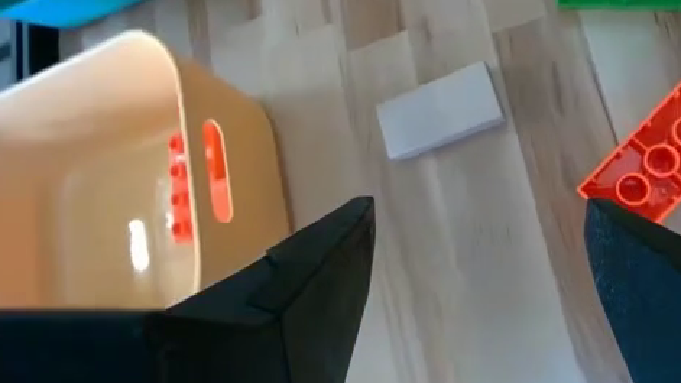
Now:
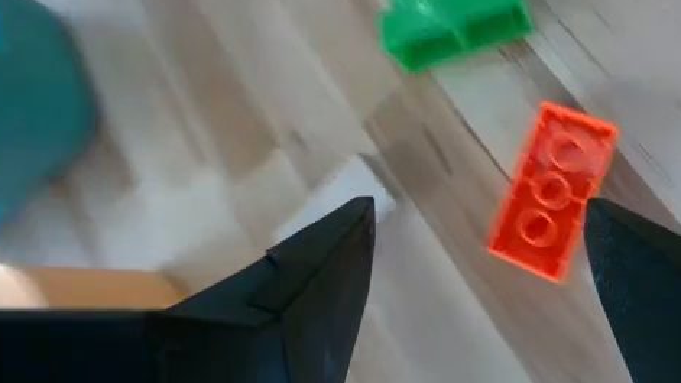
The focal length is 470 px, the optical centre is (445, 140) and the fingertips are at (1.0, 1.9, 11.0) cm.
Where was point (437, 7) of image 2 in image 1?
out of view
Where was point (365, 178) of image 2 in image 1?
[482, 86]
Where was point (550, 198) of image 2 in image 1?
[654, 166]
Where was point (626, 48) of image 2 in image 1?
out of view
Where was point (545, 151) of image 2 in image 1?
[667, 123]
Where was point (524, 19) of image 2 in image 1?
out of view
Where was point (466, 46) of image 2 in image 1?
out of view
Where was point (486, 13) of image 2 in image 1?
out of view
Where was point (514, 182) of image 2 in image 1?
[621, 141]
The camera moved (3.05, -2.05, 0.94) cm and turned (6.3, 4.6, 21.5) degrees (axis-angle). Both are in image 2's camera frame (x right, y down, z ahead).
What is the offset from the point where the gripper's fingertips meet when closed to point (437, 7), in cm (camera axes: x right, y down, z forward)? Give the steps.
Match in image 1: out of view, so can't triangulate
Depth by eye: about 19.9 cm
Right of the camera = (x - centre x) * depth / focal length = (437 - 445) * 19.9 / 470 = -0.3 cm
Down from the camera = (y - centre y) * depth / focal length = (7 - 140) * 19.9 / 470 = -5.6 cm
From the fingertips = (right, down, depth) - fingertips = (-0.3, -5.6, 19.9) - (1.0, 1.9, 11.0) = (-1.3, -7.5, 8.9) cm
Between the fingers? no
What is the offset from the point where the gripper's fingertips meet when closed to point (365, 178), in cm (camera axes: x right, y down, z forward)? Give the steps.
Match in image 1: (482, 86)
Lens distortion: small
Without the rotation = (482, 86) rotated by (-6.3, -4.6, -21.5) degrees = (432, 134)
Disparity in x = 432 - 365 = 67 px
Pixels from centre = 432 - 445 = -13 px
Depth = (focal length * move right - pixels from centre * move ahead) / disparity = (470 * 3.05 - (-13) * 0.94) / 67 = (1433.5 - (-12.22)) / 67 = 1445.72 / 67 = 21.6 cm
Right of the camera = (x - centre x) * depth / focal length = (365 - 445) * 21.6 / 470 = -3.7 cm
Down from the camera = (y - centre y) * depth / focal length = (178 - 140) * 21.6 / 470 = 1.7 cm
From the fingertips = (right, down, depth) - fingertips = (-3.7, 1.7, 21.6) - (1.0, 1.9, 11.0) = (-4.7, -0.2, 10.6) cm
Between the fingers? no
